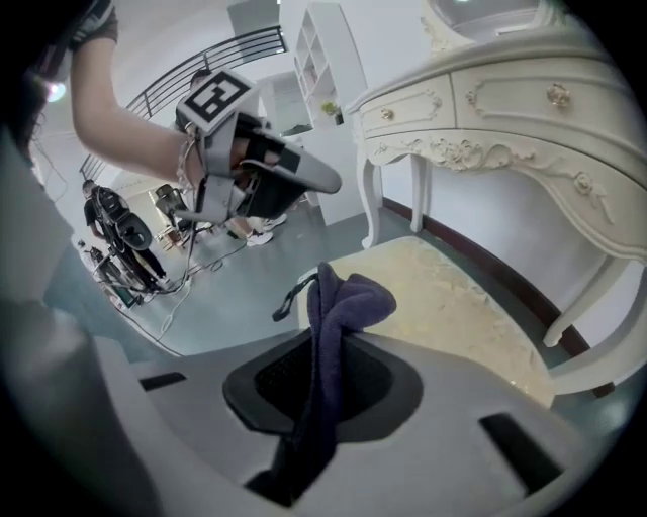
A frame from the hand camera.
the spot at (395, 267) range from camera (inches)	8.5
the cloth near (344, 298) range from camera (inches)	4.2
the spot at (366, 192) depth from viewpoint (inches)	27.3
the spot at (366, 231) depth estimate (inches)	43.9
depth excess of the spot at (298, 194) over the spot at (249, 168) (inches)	1.7
